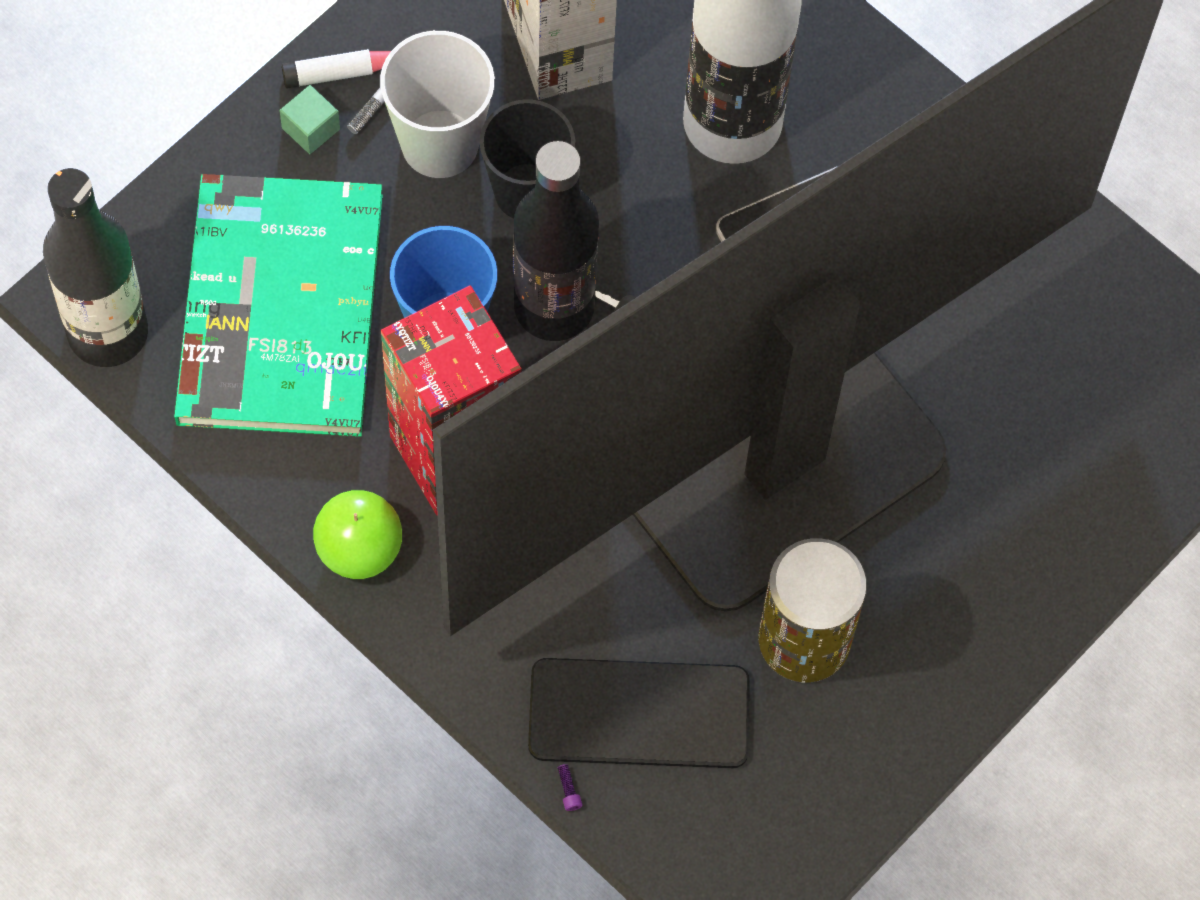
- Find the distance between the bottle at (555, 249) and the box at (439, 374). Use feet. Return JSON.
- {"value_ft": 0.5}
- Find the depth of pixel (649, 525). Use feet. Return JSON.
- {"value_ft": 8.0}
- Please tell me the depth of the cup at (519, 147) as seen from the camera. Use feet. Return JSON.
- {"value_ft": 8.3}
- need distance the cup at (519, 147) to the marker at (332, 67)
Use feet. Return JSON.
- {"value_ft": 0.5}
